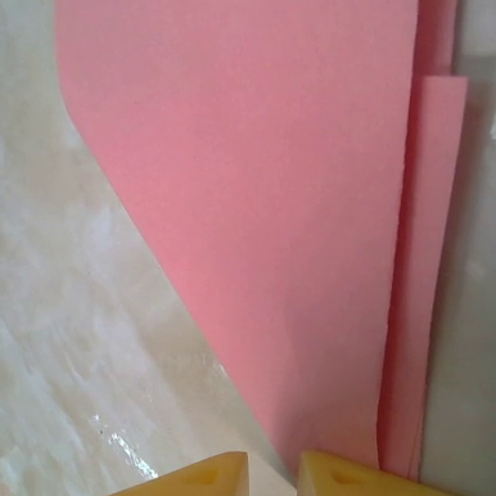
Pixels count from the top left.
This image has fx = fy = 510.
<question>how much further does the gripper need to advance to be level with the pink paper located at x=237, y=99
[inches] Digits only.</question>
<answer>0.8</answer>
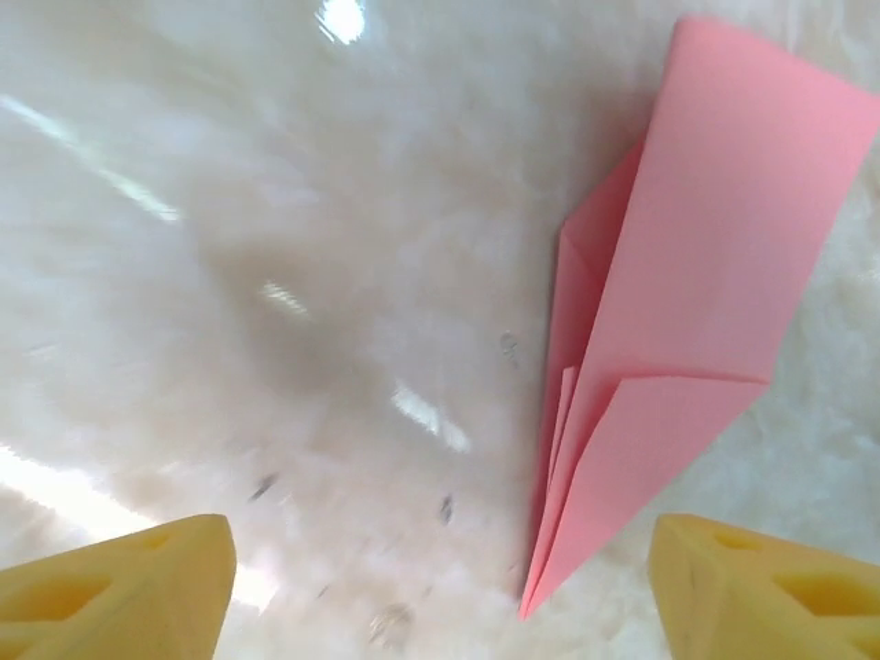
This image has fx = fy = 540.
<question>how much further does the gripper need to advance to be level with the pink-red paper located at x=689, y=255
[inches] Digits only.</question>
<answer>3.8</answer>
